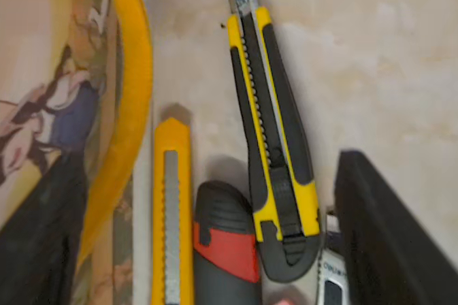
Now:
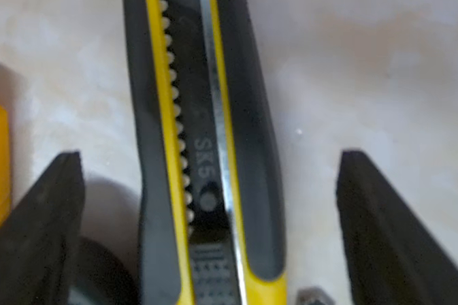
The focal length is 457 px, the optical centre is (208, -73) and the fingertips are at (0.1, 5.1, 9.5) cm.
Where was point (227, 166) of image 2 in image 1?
[283, 140]
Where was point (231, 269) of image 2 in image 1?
[288, 182]
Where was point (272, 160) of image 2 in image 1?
[304, 138]
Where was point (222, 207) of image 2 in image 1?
[282, 156]
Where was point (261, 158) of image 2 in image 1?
[299, 137]
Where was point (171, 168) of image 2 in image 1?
[260, 146]
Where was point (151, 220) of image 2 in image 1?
[252, 163]
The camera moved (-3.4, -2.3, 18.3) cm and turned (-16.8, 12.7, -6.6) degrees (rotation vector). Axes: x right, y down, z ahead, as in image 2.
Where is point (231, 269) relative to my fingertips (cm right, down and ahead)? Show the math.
In image 1: (288, 182)
Lens distortion: small
With the camera's turn undone = (288, 182) rotated by (16.8, -12.7, 6.6) degrees = (163, 27)
Disparity in y = 27 - 269 = -242 px
Pixels from centre = 27 - (-73) = 100 px
Depth = (focal length × move down - pixels from centre × move ahead) / disparity = (457 × (-2.3) - 100 × 18.3) / (-242) = (-1051.1 - 1830) / (-242) = -2881.1 / (-242) = 11.9 cm
Right of the camera ≈ 0.6 cm
Down from the camera ≈ 8.3 cm
From the fingertips = (right, down, depth) - fingertips = (0.6, 8.3, 11.9) - (0.1, 5.1, 9.5) = (0.5, 3.2, 2.4) cm
If I closed now, would that point be between the fingertips? no
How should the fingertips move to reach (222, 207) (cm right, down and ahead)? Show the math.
In image 1: (282, 156)
Lens distortion: small
With the camera's turn undone = (282, 156) rotated by (16.8, -12.7, 6.6) degrees = (161, 6)
Disparity in y = 6 - 207 = -201 px
Pixels from centre = 6 - (-73) = 79 px
Depth = (focal length × move down - pixels from centre × move ahead) / disparity = (457 × (-2.3) - 79 × 18.3) / (-201) = (-1051.1 - 1445.7) / (-201) = -2496.8 / (-201) = 12.4 cm
Right of the camera ≈ 0.4 cm
Down from the camera ≈ 7.1 cm
From the fingertips = (right, down, depth) - fingertips = (0.4, 7.1, 12.4) - (0.1, 5.1, 9.5) = (0.3, 2.0, 2.9) cm
If I closed now, would that point be between the fingertips? no
